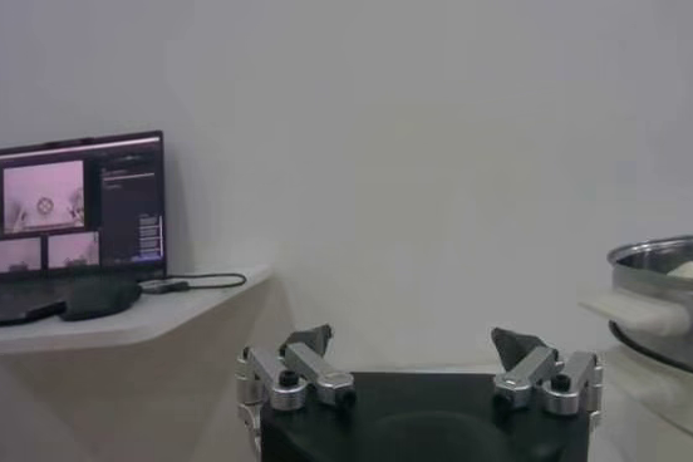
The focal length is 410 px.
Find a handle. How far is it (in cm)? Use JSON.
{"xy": [648, 315], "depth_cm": 31.5}
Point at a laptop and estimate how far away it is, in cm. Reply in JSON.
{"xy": [78, 188], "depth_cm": 71.2}
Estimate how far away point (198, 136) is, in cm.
72.6
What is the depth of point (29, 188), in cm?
72.3
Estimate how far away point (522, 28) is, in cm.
65.9
